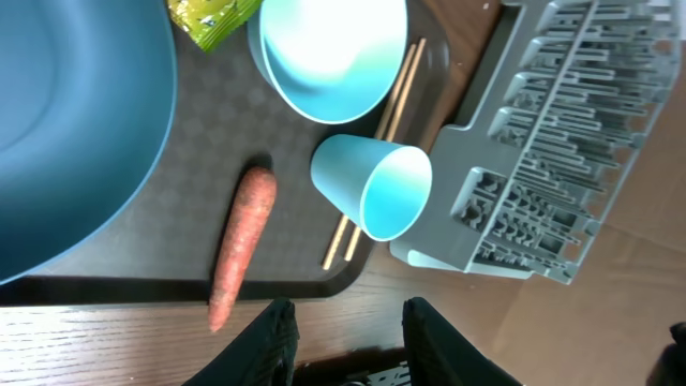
Distance of the spot at pixel (x=430, y=344) relative to the spot at pixel (x=285, y=189)? Answer in cm.
24.5
Checking: how far is the spot at pixel (x=288, y=273) from my camera right now? Answer in cm.
34.3
Camera-to-spot at pixel (x=94, y=331) range? Answer in cm.
24.7
I'd like the distance from the camera to the spot at pixel (x=110, y=233). Answer in cm.
22.7
In terms of distance from the camera, does the spot at pixel (x=430, y=344) exceed the spot at pixel (x=243, y=160)? (Y/N)
N.
How far away does the spot at pixel (x=341, y=163) sit from the point where this was shot? Answer in cm.
27.3
Work out how far the spot at pixel (x=285, y=189) is from the camera's viewpoint. Answer in cm.
30.2
